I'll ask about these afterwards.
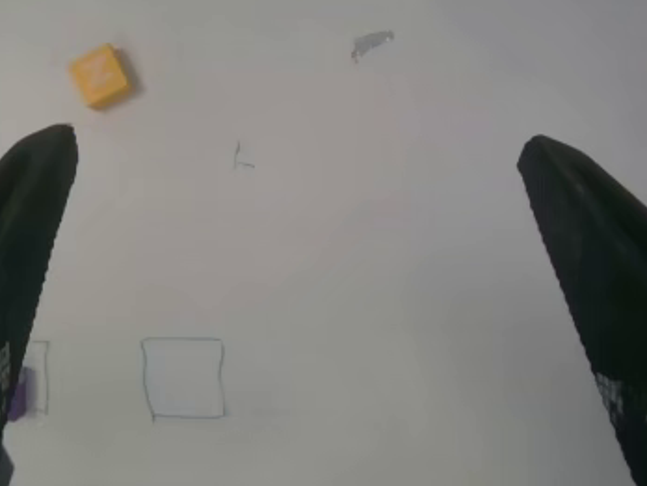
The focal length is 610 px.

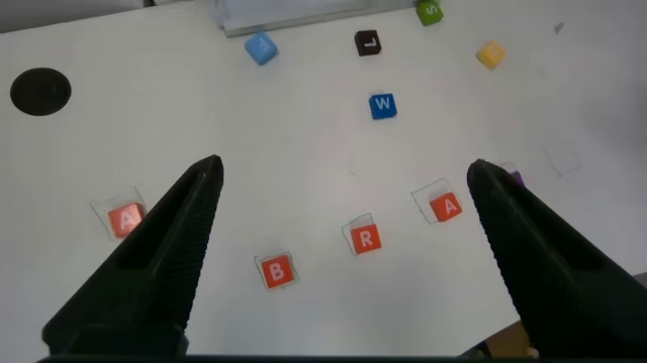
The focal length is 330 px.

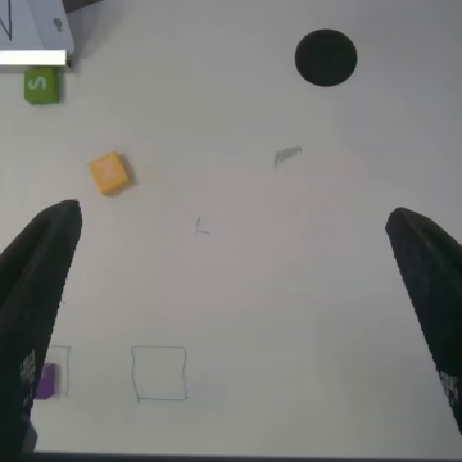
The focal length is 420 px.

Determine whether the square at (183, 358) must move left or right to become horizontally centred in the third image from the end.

Right

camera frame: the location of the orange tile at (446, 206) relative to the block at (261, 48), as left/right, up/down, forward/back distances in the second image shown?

Right 23.8cm, down 20.0cm, forward 0.9cm

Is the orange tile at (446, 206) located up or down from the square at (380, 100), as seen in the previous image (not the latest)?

Down

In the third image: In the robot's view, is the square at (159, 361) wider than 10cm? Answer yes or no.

No

